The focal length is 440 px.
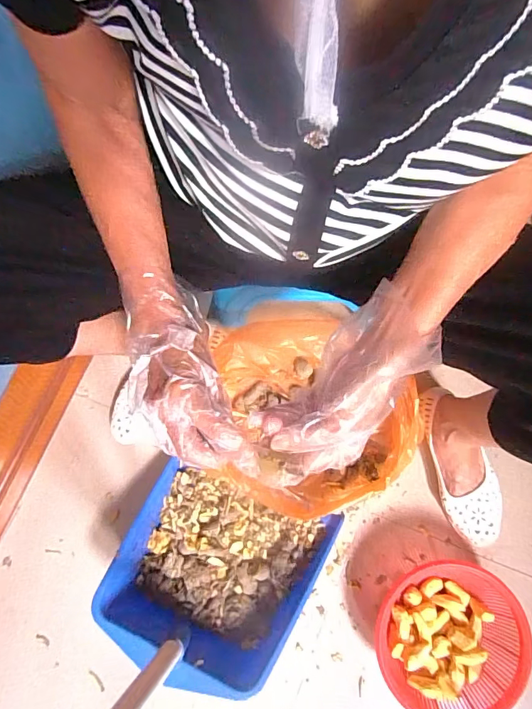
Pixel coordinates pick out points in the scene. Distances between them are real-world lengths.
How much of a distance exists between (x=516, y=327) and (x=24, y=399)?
2.041 feet

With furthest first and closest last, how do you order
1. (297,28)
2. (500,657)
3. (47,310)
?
(500,657) → (47,310) → (297,28)

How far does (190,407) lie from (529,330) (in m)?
0.280

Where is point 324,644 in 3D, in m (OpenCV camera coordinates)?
(0.083, 0.414, 0.585)

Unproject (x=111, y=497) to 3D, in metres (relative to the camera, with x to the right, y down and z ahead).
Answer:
(-0.235, 0.220, 0.665)

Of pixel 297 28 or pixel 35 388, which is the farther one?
pixel 35 388

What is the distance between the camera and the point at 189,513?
629 millimetres

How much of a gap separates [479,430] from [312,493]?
24.9 cm

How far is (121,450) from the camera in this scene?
685mm

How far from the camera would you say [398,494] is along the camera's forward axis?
0.637 metres

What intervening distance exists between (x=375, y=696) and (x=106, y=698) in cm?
37.4

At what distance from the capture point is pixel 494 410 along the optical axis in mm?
401

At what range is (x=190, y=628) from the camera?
54.7cm

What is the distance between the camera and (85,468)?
68.3 cm

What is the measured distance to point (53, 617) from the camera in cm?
62.0

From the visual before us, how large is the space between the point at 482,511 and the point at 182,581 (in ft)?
1.430

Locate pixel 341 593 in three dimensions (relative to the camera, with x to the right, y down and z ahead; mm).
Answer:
(111, 350, 603)

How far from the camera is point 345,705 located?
56.2cm

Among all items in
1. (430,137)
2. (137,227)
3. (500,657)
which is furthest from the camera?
(500,657)

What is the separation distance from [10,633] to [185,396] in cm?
55.2

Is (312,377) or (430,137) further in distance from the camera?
(312,377)

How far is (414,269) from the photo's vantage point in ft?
1.146
